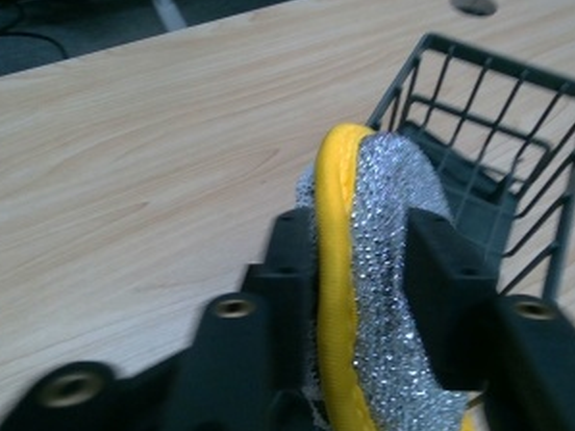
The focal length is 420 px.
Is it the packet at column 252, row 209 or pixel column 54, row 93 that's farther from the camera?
packet not visible
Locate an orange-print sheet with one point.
not in this picture
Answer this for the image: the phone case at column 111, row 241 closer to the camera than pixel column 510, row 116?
phone case not found
Which is closest to the camera between pixel column 245, row 56 and pixel column 381, row 349?
pixel column 381, row 349
Would you say pixel column 347, row 395 is behind pixel column 325, row 79, depth-wise, from the camera's view?
no
